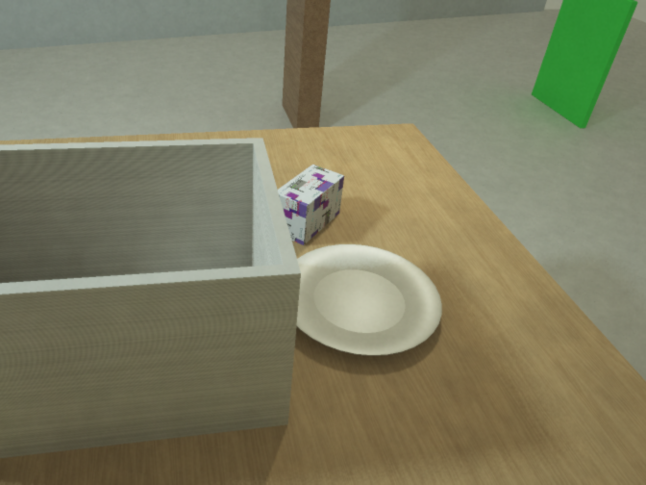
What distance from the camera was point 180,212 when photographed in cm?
67.8

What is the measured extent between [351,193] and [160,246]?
406 mm

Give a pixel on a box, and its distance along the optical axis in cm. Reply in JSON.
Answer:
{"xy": [310, 201], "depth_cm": 81.6}

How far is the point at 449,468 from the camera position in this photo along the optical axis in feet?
1.860

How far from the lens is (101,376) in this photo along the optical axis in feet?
1.576

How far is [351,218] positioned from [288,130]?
1.173 feet

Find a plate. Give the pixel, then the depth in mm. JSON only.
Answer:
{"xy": [365, 300], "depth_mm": 755}

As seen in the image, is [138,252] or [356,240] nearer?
[138,252]

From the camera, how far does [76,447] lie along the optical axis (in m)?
0.536

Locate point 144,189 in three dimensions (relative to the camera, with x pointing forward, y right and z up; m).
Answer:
(0.647, -0.222, 0.066)

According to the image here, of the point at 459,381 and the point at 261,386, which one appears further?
the point at 459,381

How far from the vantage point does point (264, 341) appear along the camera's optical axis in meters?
0.498

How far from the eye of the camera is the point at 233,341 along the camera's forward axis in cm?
48.9

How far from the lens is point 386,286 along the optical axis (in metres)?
0.784

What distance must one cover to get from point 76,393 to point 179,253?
26.6cm

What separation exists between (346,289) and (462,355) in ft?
0.595

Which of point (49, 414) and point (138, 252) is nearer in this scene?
point (49, 414)

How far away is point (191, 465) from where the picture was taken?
537mm

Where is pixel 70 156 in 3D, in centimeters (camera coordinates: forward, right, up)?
(60.1, -29.3, 10.0)
